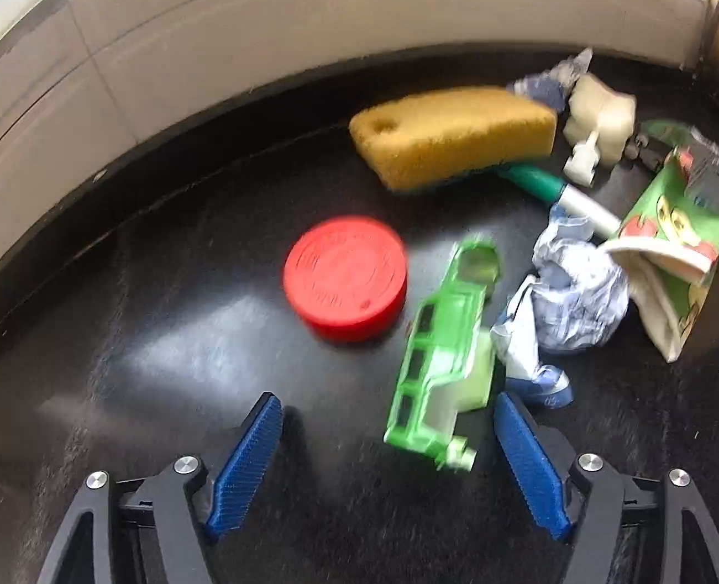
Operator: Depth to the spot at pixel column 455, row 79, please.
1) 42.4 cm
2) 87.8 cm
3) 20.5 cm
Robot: 3
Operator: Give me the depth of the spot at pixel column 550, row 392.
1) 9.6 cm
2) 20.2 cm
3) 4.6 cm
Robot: 1
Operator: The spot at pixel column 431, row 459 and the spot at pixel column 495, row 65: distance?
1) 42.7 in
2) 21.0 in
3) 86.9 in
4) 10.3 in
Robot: 4
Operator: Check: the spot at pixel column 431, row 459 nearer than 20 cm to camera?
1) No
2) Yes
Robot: 2
